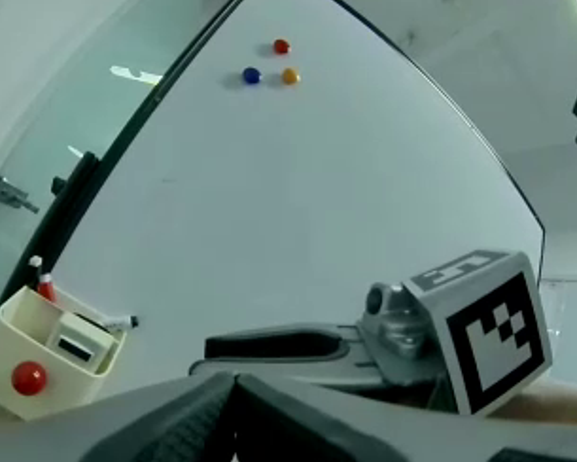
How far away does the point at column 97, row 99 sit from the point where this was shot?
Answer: Roughly 87.2 cm.
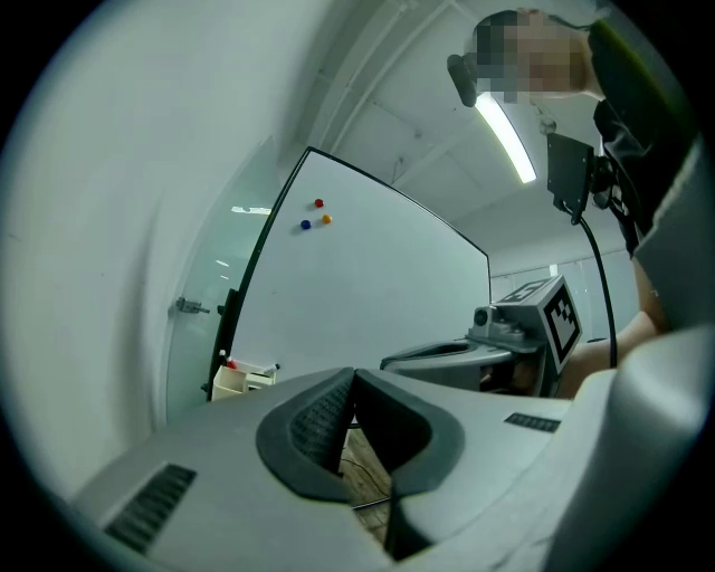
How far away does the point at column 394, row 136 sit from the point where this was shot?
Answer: Roughly 182.0 cm.
